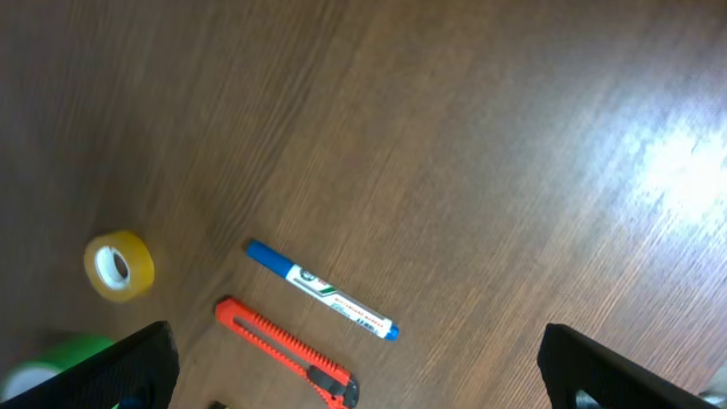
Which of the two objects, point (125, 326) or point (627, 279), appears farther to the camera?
point (125, 326)

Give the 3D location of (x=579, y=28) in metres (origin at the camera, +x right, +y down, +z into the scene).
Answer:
(0.149, -0.122, 0.260)

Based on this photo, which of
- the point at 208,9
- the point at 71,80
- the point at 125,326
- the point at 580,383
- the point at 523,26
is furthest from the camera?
the point at 125,326

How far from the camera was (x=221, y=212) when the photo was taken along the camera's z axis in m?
0.32

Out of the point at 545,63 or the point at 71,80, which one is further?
the point at 71,80

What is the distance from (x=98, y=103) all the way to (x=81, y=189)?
7.8 centimetres

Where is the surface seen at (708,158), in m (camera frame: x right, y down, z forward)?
(0.244, -0.033, 0.266)

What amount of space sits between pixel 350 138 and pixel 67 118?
24.5cm

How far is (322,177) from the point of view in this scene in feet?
0.99

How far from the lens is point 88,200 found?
330 millimetres

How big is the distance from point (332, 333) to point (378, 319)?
0.154 ft

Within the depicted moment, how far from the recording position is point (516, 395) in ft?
1.04

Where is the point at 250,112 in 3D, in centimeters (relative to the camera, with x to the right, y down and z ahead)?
(-8.9, -7.3, 29.8)

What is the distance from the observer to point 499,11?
26.3cm

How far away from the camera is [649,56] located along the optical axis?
0.26 metres

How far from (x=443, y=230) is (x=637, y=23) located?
19.4 cm

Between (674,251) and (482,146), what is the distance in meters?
0.16

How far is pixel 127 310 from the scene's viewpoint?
1.135 feet

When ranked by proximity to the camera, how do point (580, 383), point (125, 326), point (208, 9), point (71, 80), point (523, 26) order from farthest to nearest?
1. point (125, 326)
2. point (71, 80)
3. point (208, 9)
4. point (523, 26)
5. point (580, 383)

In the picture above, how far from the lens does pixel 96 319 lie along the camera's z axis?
35.2 centimetres

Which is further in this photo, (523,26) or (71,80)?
(71,80)

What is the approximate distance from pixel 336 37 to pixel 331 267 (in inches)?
7.03

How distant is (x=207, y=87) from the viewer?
11.74 inches
